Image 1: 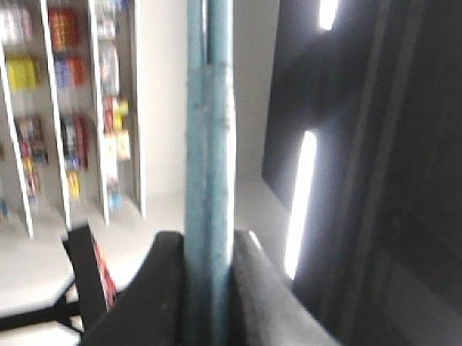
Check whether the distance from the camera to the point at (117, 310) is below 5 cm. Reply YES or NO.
NO
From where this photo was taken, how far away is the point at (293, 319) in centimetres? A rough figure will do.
9
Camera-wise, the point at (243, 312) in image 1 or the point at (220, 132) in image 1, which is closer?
point at (243, 312) in image 1
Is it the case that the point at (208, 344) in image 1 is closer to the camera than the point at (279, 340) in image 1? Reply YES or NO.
NO
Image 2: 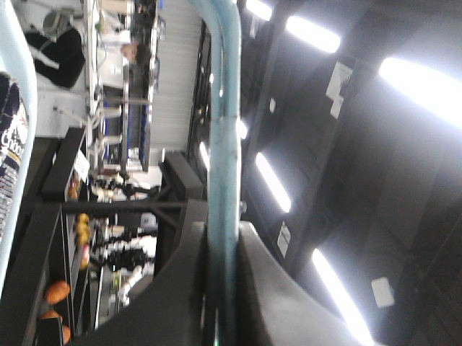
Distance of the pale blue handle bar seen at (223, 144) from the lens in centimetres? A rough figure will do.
11
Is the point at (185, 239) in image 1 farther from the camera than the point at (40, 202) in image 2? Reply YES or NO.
NO
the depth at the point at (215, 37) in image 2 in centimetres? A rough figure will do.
10
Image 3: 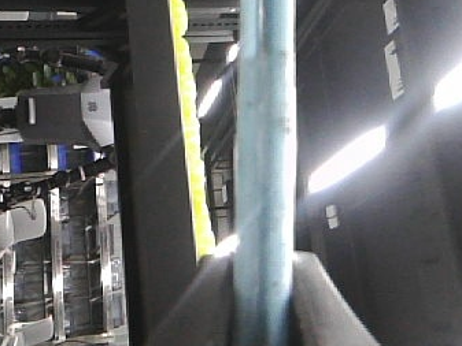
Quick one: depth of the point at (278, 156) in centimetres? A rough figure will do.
12
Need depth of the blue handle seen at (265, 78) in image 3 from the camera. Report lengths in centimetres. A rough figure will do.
12
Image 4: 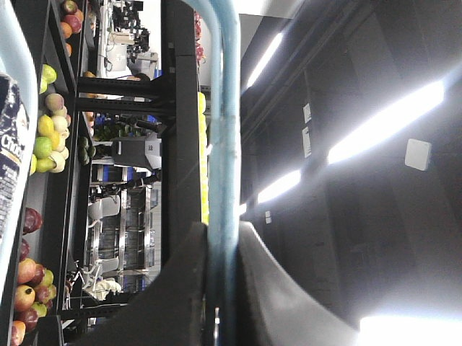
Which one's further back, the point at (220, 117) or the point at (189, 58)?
point at (189, 58)
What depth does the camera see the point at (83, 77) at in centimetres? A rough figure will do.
196
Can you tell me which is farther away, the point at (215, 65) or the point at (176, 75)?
point at (176, 75)
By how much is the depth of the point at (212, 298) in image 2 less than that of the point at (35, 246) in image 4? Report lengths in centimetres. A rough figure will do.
131
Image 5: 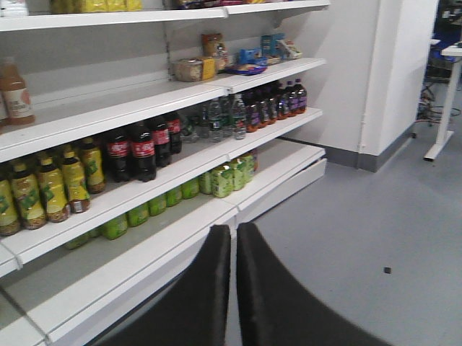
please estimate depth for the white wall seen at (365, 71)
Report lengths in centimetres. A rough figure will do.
214
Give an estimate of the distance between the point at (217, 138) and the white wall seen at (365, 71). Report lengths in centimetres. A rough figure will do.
104
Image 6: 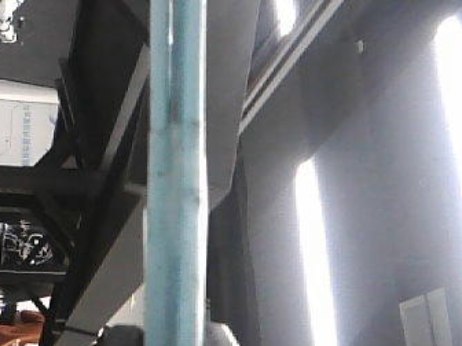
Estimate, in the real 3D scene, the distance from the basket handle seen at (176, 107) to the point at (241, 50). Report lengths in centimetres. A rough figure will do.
83
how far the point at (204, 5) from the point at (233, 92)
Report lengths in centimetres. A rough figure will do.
78
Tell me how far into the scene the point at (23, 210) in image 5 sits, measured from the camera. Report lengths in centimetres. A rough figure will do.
106
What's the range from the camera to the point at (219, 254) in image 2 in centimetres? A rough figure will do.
10
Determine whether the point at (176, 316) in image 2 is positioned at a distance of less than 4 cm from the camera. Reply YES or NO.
NO
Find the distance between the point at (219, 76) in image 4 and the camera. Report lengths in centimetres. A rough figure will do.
12
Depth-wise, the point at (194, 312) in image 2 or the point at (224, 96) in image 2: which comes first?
point at (194, 312) in image 2
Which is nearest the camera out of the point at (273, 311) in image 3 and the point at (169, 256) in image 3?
point at (273, 311) in image 3
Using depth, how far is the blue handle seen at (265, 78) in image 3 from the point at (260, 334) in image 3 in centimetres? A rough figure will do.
5
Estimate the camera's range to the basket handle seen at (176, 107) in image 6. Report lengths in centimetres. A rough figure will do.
10
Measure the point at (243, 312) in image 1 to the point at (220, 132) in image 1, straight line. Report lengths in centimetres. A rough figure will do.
4
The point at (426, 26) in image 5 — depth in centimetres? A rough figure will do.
241
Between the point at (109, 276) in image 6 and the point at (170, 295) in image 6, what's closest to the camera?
point at (170, 295) in image 6
